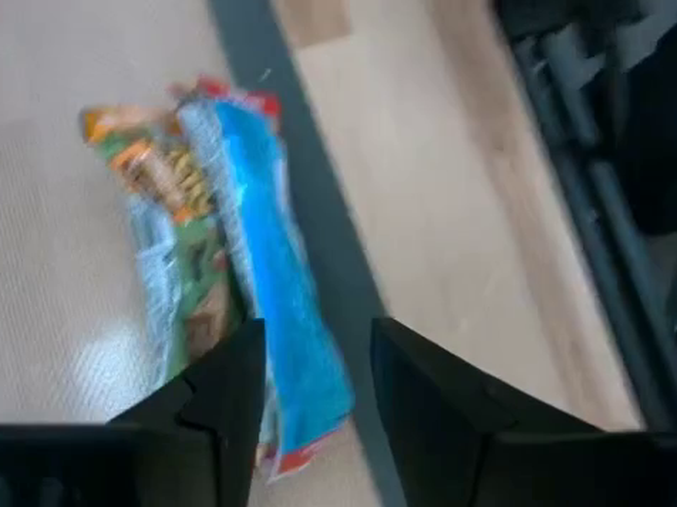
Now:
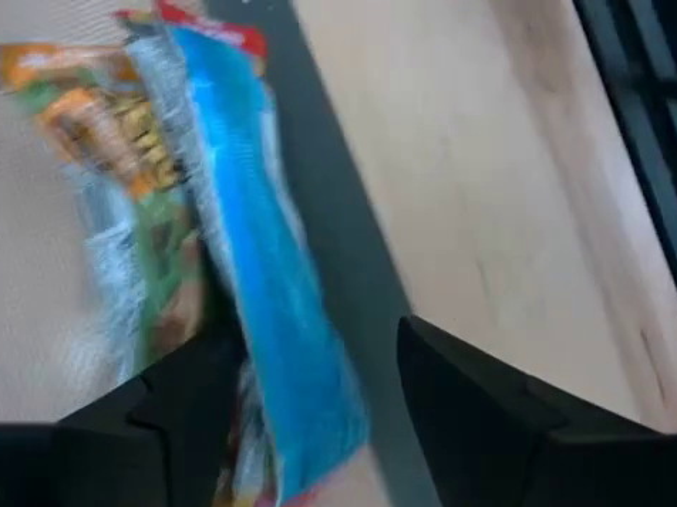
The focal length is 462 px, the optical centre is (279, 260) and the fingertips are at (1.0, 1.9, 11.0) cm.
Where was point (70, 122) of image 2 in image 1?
[134, 166]
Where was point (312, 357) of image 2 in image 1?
[308, 342]
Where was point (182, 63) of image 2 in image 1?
[217, 123]
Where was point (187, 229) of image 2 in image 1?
[217, 247]
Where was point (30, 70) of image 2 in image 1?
[107, 127]
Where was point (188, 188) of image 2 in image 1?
[219, 217]
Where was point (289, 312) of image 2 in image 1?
[291, 309]
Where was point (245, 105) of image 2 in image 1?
[263, 155]
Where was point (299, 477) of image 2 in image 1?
[295, 435]
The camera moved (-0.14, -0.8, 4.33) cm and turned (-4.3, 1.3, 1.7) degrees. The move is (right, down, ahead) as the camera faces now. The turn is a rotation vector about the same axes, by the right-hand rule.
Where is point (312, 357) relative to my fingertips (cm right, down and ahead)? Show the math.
In image 1: (308, 342)
Lens distortion: small
With the camera's turn undone = (308, 342) rotated by (4.3, -1.3, -1.7) degrees = (299, 306)
Parallax in y = 306 − 357 = -51 px
Pixels from centre = 306 − 260 = 46 px
Depth = (focal length × move down − pixels from centre × move ahead) / parallax = (462 × (-0.8) − 46 × 4.33) / (-51) = (-369.6 − 199.18) / (-51) = -568.78 / (-51) = 11.2 cm
Right of the camera = (x − centre x) × depth / focal length = (312 − 279) × 11.2 / 462 = 0.8 cm
Down from the camera = (y − centre y) × depth / focal length = (357 − 260) × 11.2 / 462 = 2.4 cm
Offset = (right, down, depth) − fingertips = (0.8, 2.4, 11.2) − (1.0, 1.9, 11.0) = (-0.2, 0.5, 0.2) cm
If I closed now, would that point be between the fingertips? yes
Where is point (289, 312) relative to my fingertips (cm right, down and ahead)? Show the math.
In image 1: (291, 309)
Lens distortion: small
With the camera's turn undone = (291, 309) rotated by (4.3, -1.3, -1.7) degrees = (281, 274)
Parallax in y = 274 − 312 = -38 px
Pixels from centre = 274 − 260 = 14 px
Depth = (focal length × move down − pixels from centre × move ahead) / parallax = (462 × (-0.8) − 14 × 4.33) / (-38) = (-369.6 − 60.62) / (-38) = -430.22 / (-38) = 11.3 cm
Right of the camera = (x − centre x) × depth / focal length = (289 − 279) × 11.3 / 462 = 0.2 cm
Down from the camera = (y − centre y) × depth / focal length = (312 − 260) × 11.3 / 462 = 1.3 cm
Offset = (right, down, depth) − fingertips = (0.2, 1.3, 11.3) − (1.0, 1.9, 11.0) = (-0.8, -0.6, 0.3) cm
If I closed now, would that point be between the fingertips? maybe
